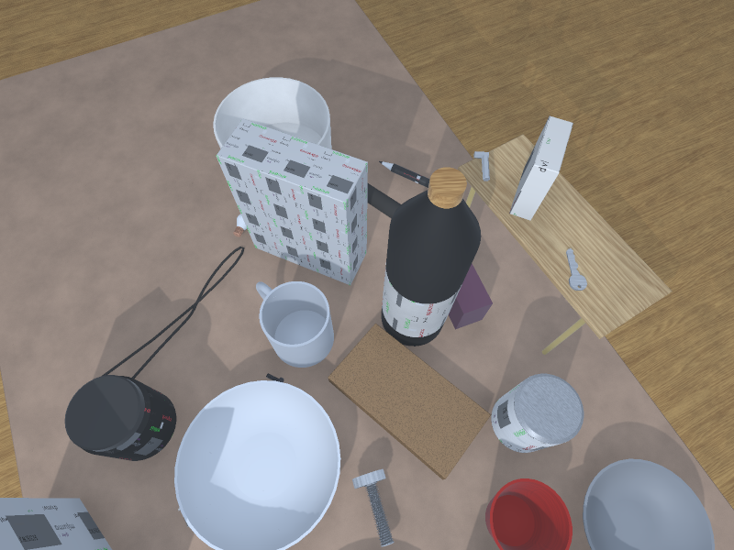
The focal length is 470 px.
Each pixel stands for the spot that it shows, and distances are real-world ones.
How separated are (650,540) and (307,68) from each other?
87.5 centimetres

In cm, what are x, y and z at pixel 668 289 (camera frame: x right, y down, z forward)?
(33.1, 1.6, 52.1)

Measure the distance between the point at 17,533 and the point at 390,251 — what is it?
42.4 centimetres

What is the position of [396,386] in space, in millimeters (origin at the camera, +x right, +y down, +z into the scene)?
(38, 140, 597)

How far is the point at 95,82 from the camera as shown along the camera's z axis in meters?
0.852

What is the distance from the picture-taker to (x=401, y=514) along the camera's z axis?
1.834ft

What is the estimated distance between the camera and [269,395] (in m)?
0.592

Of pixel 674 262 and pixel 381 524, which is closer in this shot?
pixel 381 524

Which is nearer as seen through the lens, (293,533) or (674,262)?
(293,533)

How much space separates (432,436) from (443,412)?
0.032m

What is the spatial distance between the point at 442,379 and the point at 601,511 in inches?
9.25

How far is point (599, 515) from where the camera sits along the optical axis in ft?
1.824

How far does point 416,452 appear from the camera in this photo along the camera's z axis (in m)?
0.564

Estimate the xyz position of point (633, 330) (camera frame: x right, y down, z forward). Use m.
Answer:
(0.779, 0.162, 1.386)

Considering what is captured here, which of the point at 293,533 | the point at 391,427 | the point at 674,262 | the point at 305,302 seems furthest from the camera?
the point at 674,262

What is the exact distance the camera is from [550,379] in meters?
0.518

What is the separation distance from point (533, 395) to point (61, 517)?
518 millimetres

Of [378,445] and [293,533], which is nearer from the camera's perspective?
[293,533]

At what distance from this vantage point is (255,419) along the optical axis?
0.597 m

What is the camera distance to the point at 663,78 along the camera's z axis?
1823 mm

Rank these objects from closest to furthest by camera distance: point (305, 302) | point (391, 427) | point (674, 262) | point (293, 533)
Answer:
point (293, 533)
point (391, 427)
point (305, 302)
point (674, 262)

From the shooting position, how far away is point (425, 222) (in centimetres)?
41.1

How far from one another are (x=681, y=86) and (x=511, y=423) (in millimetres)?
1867
